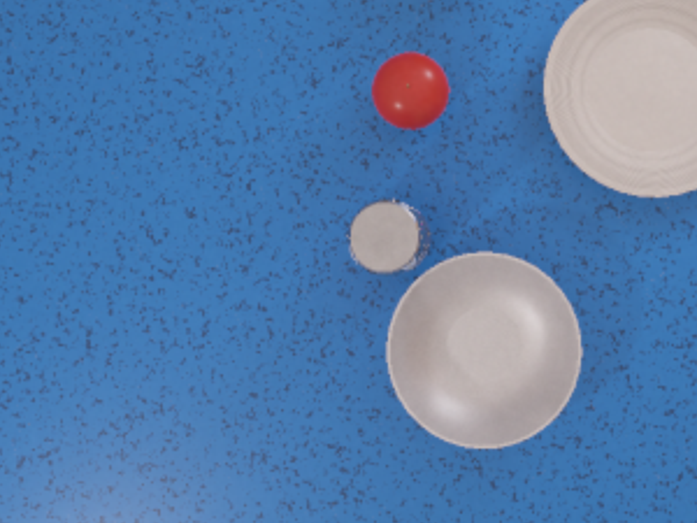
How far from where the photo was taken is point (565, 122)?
49.10 inches

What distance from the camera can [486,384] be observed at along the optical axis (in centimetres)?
127.4

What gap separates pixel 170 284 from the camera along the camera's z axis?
51.78 inches

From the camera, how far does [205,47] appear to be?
1.308 metres

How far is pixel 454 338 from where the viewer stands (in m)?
1.277

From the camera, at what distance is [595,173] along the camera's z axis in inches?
48.80

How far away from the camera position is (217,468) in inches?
51.64

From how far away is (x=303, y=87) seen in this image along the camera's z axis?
4.253 ft

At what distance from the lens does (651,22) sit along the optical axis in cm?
124.6
